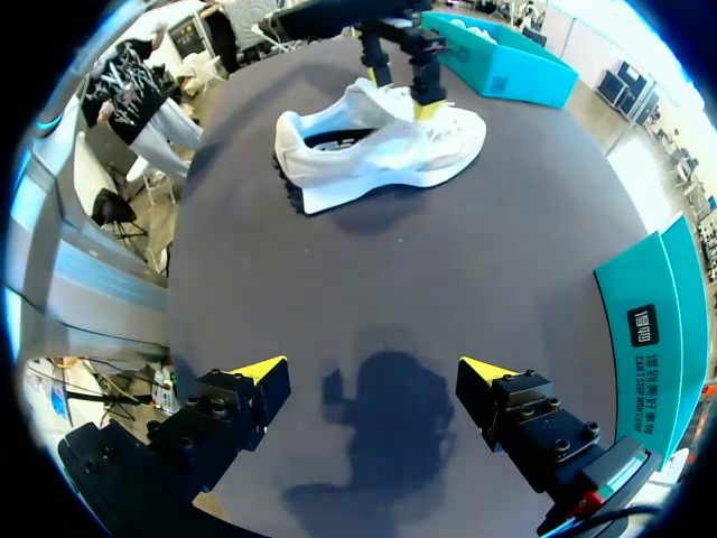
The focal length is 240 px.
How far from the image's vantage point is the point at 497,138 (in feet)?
1.041

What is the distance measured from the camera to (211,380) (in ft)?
0.223

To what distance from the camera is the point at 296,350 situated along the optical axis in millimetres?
238

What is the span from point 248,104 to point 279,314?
1.721ft

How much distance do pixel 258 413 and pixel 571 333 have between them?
1.110 feet

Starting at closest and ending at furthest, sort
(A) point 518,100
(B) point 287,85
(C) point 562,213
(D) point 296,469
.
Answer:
(D) point 296,469 < (C) point 562,213 < (A) point 518,100 < (B) point 287,85

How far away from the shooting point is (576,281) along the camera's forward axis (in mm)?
240

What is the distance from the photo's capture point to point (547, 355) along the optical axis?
0.712ft

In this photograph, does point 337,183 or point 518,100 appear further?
point 518,100

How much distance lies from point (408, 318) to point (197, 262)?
307 millimetres

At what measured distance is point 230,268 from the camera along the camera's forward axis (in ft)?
0.892

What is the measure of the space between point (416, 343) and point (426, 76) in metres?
0.249

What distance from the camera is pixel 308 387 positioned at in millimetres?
226

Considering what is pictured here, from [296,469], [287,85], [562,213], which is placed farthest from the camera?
[287,85]

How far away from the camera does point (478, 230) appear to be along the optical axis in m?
0.268

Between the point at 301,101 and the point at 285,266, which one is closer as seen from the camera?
the point at 285,266

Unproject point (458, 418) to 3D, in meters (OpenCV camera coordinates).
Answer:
(0.090, 0.153, 0.207)

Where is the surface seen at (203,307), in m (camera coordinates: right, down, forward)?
(-0.233, 0.044, 0.258)

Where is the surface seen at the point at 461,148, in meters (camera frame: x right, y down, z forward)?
(0.109, -0.160, 0.253)

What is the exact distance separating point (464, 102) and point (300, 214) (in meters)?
0.387

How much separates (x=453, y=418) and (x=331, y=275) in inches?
8.22

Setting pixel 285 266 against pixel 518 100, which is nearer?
pixel 285 266

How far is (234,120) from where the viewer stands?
1.258ft
